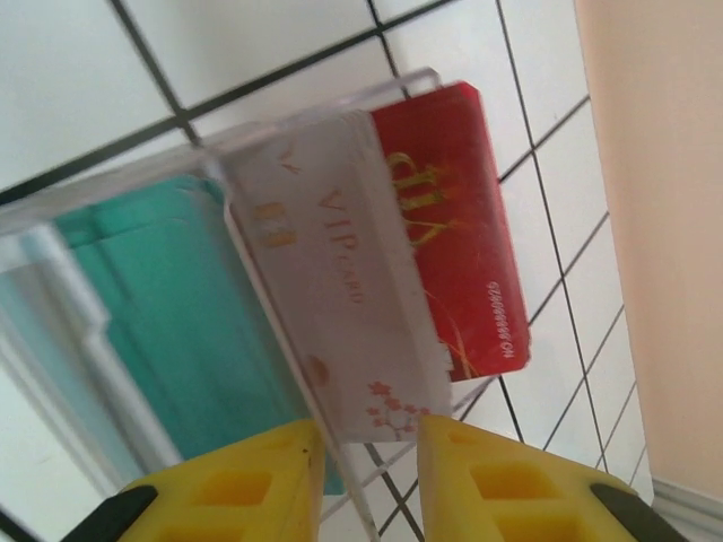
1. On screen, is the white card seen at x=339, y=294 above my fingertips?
Yes.
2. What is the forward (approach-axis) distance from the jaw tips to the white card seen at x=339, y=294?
32 mm.
